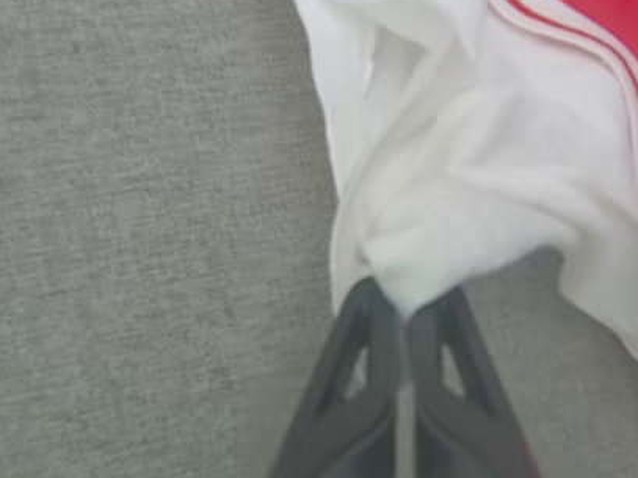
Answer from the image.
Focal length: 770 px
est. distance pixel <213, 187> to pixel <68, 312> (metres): 0.038
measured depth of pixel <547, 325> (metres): 0.171
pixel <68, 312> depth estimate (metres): 0.161
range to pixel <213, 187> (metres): 0.170
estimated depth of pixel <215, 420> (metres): 0.159
